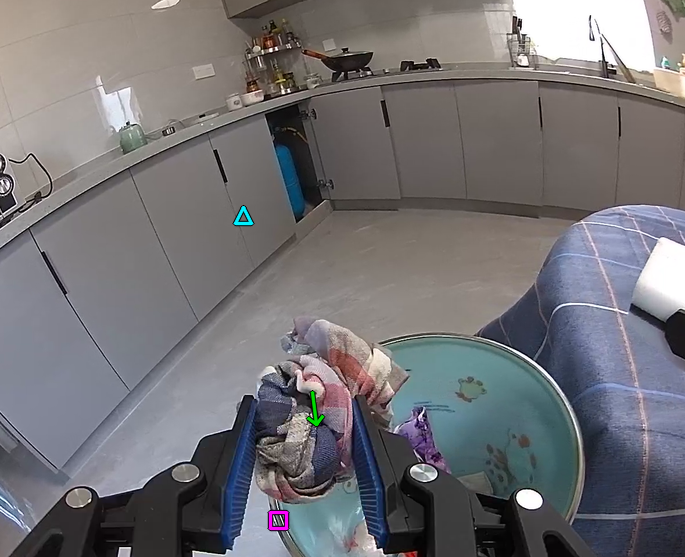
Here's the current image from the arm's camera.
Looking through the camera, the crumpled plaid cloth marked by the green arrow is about 10.4 centimeters away.
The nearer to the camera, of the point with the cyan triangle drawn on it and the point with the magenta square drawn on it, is the point with the magenta square drawn on it.
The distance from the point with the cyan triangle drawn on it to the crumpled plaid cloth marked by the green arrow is 150.2 centimeters.
